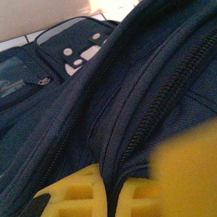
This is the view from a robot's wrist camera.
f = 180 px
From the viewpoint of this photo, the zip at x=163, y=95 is 70 mm away.
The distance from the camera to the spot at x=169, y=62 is 76 mm.
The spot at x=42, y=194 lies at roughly 63 mm from the camera.
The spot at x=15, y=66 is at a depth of 307 mm.
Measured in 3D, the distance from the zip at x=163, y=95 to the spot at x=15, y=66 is 308 mm.
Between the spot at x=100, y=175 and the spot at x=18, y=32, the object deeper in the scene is the spot at x=18, y=32.
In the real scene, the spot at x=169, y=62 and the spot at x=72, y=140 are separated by 57 mm, point to point.
